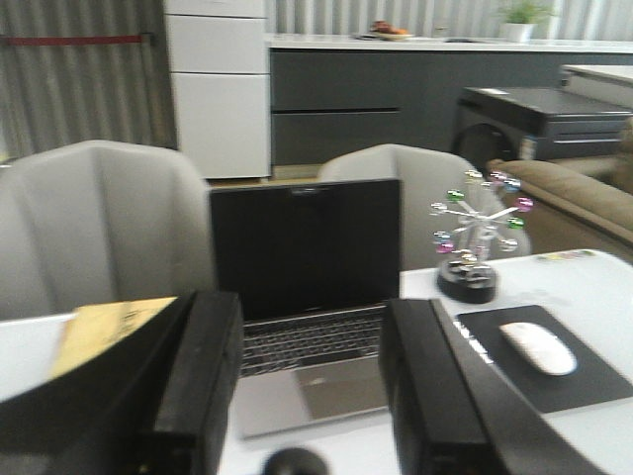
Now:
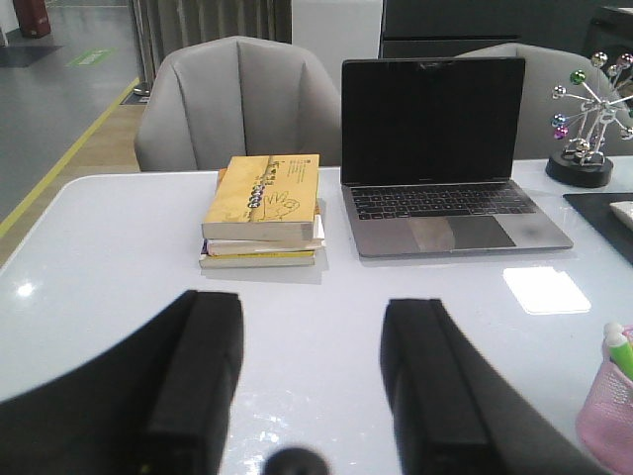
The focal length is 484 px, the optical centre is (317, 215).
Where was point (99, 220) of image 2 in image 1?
out of view
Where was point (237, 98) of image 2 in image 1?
[98, 211]
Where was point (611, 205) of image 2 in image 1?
[501, 328]
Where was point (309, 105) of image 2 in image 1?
[184, 216]
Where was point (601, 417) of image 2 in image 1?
out of view
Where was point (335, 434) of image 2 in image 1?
out of view
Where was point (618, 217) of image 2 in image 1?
[509, 342]
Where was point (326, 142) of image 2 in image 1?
[206, 255]
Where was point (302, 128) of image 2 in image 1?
[177, 240]
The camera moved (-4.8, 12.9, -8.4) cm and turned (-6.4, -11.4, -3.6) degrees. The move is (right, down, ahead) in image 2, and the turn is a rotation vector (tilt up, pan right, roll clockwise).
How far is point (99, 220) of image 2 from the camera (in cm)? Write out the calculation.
Match in image 1: out of view, so can't triangulate
Depth by eye ≈ 74.8 cm
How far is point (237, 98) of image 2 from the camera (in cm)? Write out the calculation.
Match in image 1: (98, 211)
Lens distortion: small
Corrected for the turn = (98, 211) rotated by (6.4, 11.4, 3.6) degrees = (207, 148)
Parallax in y = 148 − 98 = 50 px
Pixels from centre = 148 − 215 = -67 px
Depth = (focal length × move down − pixels from centre × move ahead) ÷ parallax = (484 × 12.9 − (-67) × (-8.4)) ÷ 50 = (6243.6 − 562.8) ÷ 50 = 5680.8 ÷ 50 = 113.6 cm
